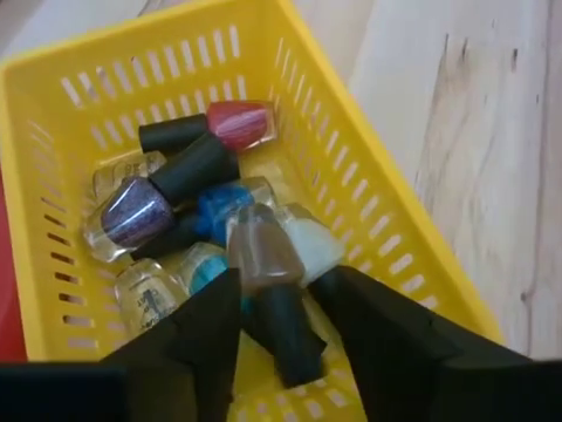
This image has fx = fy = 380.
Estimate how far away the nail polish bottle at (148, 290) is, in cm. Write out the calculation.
Physical span ~ 2.2 cm
Endpoints: (121, 310), (171, 275)
Apparent span = sqrt((171 - 121)**2 + (310 - 275)**2) = 61 px
Distance from the camera = focal length * physical span / apparent span = 380 * 2.2 / 61 = 13.7 cm
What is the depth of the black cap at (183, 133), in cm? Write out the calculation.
Physical span ~ 3.0 cm
Endpoints: (141, 142), (207, 129)
Apparent span = sqrt((207 - 141)**2 + (142 - 129)**2) = 67 px
Distance from the camera = focal length * physical span / apparent span = 380 * 3.0 / 67 = 17.0 cm
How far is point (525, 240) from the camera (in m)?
0.165
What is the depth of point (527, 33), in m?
0.213
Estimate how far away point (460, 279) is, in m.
0.101
